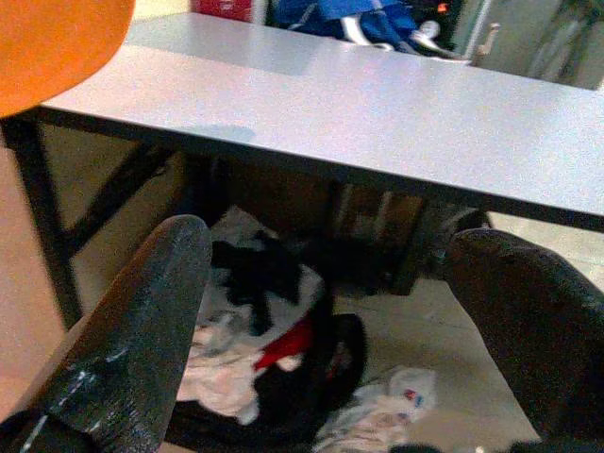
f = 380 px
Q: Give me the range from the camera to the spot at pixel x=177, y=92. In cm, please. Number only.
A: 38
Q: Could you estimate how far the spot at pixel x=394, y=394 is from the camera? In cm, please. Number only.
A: 89
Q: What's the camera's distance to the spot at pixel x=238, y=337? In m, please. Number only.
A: 0.72
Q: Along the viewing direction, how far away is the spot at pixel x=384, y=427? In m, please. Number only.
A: 0.81
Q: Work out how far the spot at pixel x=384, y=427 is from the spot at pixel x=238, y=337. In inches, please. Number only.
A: 15
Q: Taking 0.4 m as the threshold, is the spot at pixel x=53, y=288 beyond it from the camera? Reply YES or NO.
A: YES
